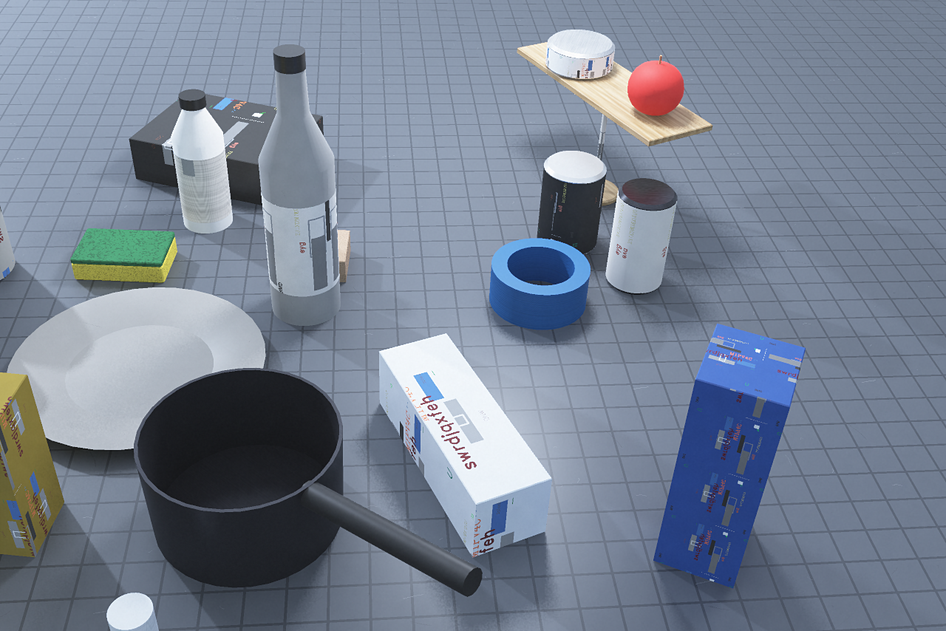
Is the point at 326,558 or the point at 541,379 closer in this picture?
the point at 326,558

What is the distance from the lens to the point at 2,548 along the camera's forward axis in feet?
2.820

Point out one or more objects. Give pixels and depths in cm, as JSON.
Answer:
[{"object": "can", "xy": [579, 55], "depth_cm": 126.0}, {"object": "pot", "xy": [256, 463], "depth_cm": 95.4}]

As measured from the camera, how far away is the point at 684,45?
1.787 m

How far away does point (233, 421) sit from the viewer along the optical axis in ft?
3.120

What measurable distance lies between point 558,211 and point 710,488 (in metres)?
0.484

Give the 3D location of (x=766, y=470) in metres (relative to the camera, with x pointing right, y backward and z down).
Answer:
(0.223, -0.783, 0.118)

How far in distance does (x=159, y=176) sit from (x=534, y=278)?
516mm

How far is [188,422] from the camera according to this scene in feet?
3.026

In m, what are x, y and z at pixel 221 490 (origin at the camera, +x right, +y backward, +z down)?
(-0.226, -0.927, 0.157)

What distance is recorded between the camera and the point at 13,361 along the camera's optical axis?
1035 mm

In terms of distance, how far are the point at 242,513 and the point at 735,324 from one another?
0.617 metres

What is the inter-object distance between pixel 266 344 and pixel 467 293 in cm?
23.8

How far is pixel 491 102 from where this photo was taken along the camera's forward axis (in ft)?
5.181

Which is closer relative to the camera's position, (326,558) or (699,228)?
(326,558)

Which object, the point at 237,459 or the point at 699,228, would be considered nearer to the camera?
the point at 237,459

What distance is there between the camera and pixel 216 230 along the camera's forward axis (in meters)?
1.263

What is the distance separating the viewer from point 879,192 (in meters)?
1.412
